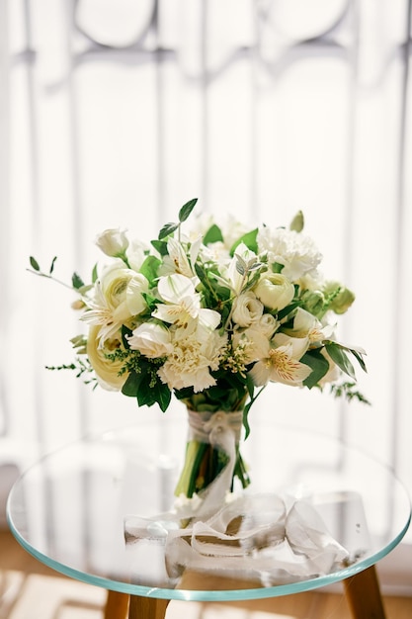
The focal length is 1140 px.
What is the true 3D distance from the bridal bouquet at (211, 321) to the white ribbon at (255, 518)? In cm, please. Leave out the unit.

24.1

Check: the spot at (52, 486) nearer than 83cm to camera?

No

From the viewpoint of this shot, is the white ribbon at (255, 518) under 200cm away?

Yes

